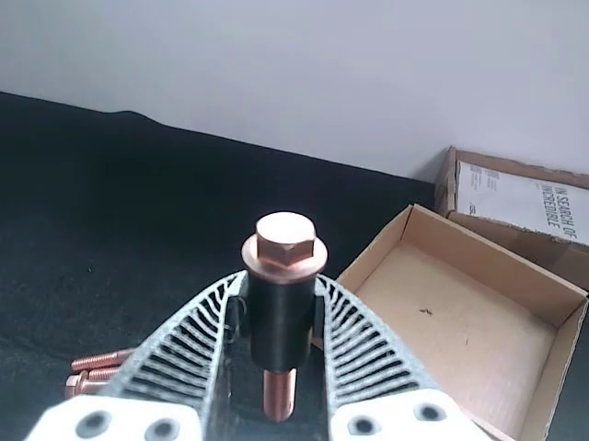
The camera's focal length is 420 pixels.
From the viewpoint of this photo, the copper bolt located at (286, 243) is 10.8 centimeters away.
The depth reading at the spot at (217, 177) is 46.1 centimeters.
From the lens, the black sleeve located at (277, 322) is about 11.9 centimeters away.
